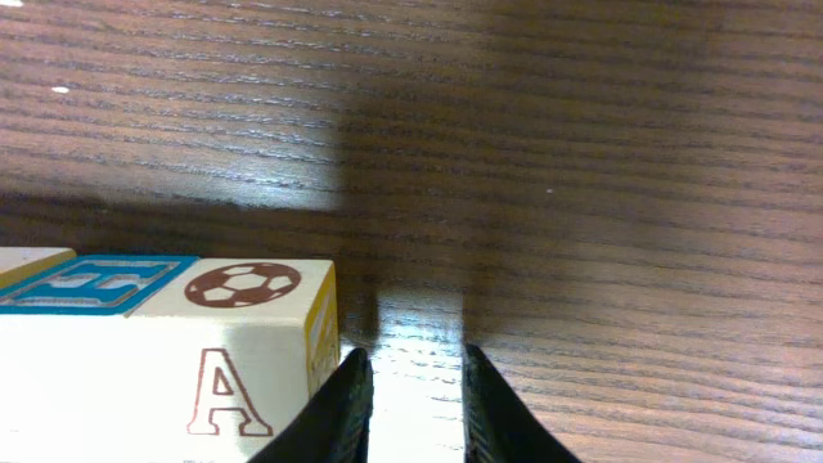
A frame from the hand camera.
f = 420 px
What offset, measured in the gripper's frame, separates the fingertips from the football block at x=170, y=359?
3.9 cm to the left / 2.4 cm up / 1.9 cm back
